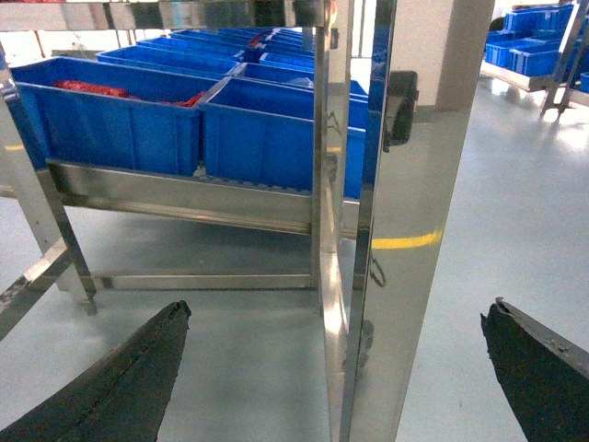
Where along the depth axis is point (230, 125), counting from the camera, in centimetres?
82.1 cm

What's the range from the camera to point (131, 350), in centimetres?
8.0 cm

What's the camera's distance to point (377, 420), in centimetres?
28.7 cm

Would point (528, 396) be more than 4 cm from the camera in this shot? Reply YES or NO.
YES

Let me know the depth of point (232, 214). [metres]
0.894 m

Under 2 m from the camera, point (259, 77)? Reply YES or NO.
YES

